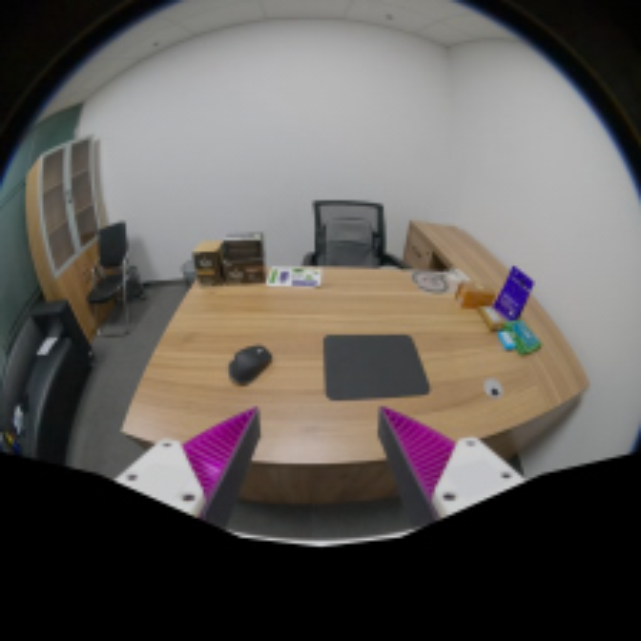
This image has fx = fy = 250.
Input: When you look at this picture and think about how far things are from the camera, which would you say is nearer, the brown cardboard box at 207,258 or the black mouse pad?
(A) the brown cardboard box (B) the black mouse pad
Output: (B) the black mouse pad
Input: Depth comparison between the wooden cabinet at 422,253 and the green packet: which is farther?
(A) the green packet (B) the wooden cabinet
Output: (B) the wooden cabinet
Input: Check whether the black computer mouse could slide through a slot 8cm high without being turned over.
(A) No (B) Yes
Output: (B) Yes
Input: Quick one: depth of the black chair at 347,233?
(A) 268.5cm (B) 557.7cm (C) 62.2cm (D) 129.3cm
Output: (D) 129.3cm
